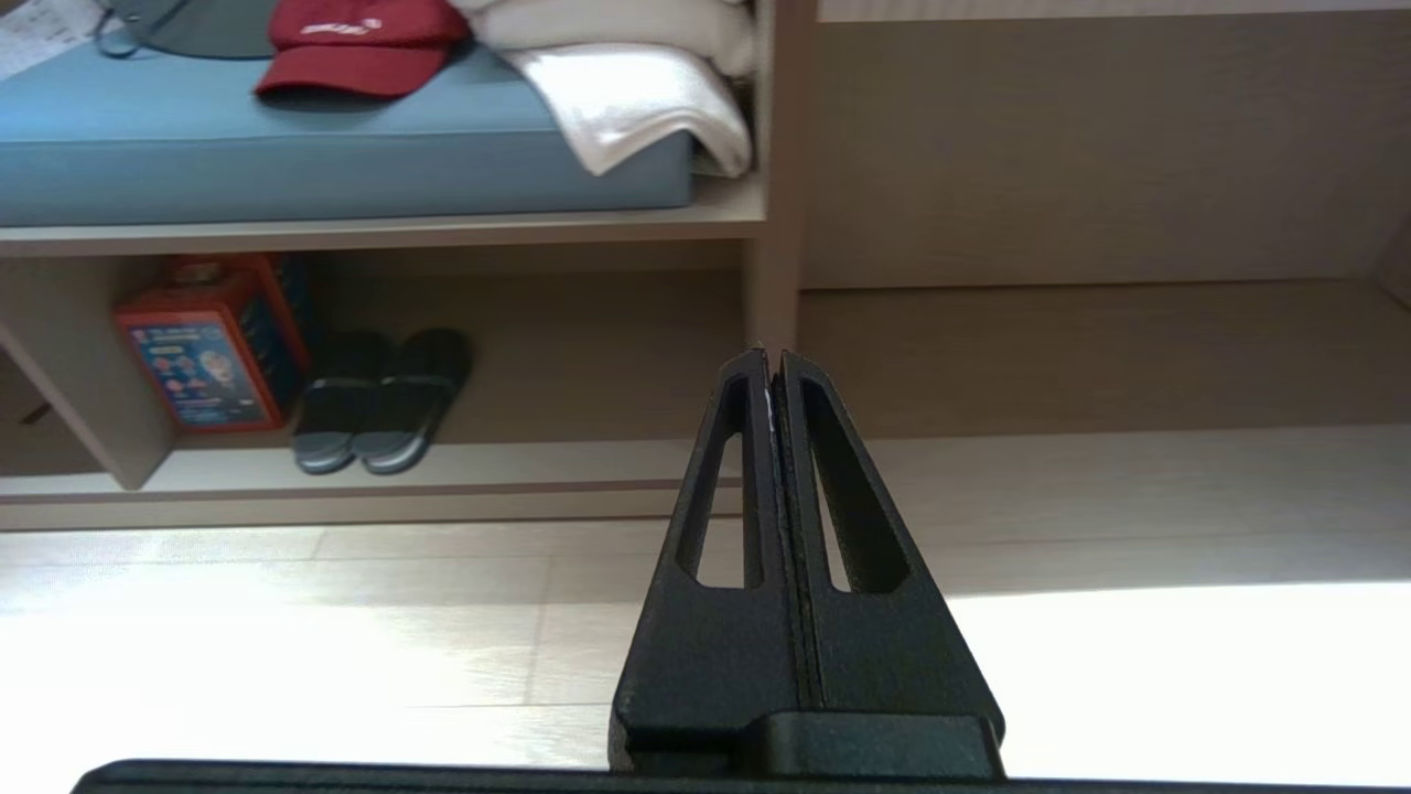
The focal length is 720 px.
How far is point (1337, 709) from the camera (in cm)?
74.7
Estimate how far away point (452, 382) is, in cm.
102.1
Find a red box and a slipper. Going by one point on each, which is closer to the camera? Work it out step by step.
Red box: pixel (198, 326), depth ≈ 87.0 cm
Slipper: pixel (428, 373), depth ≈ 101.3 cm
Comparison: 87.0 < 101.3
Closer to the camera: red box
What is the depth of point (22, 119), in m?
0.650
